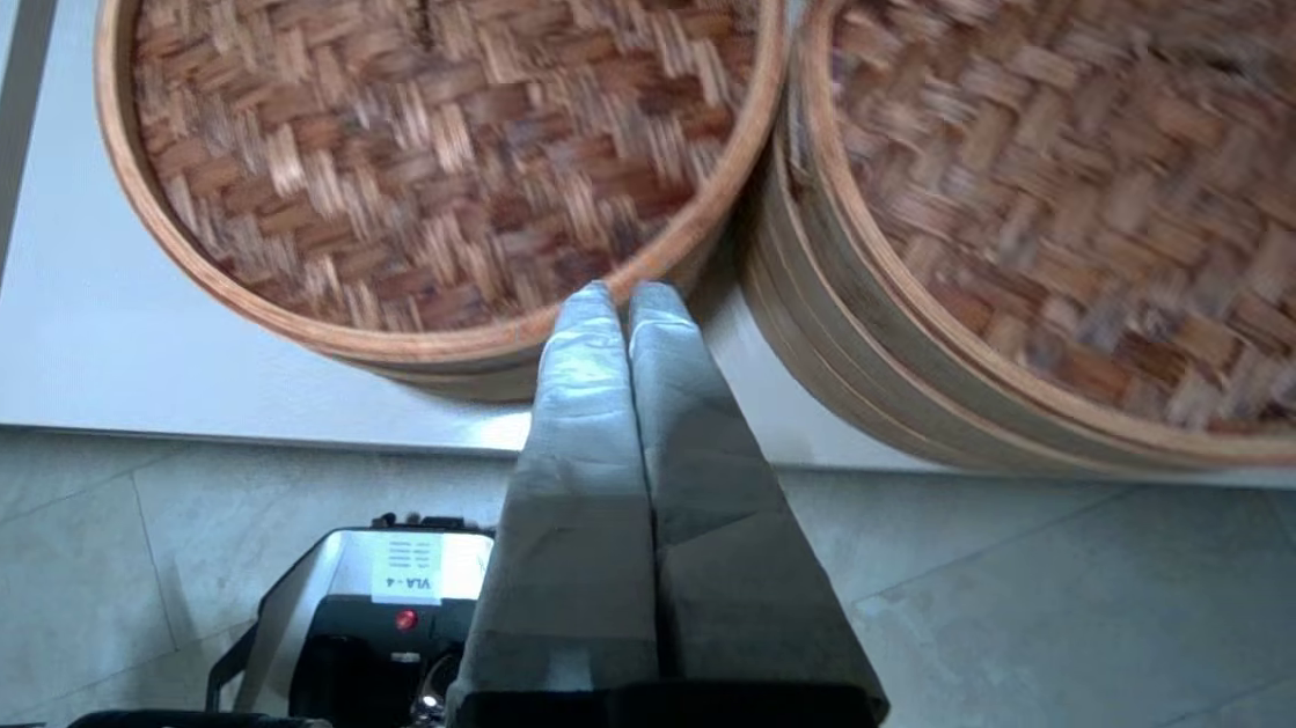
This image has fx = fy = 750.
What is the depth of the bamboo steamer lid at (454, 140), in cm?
30.0
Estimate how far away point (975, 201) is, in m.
0.269
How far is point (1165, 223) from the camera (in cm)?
25.8
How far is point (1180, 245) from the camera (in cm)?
25.6
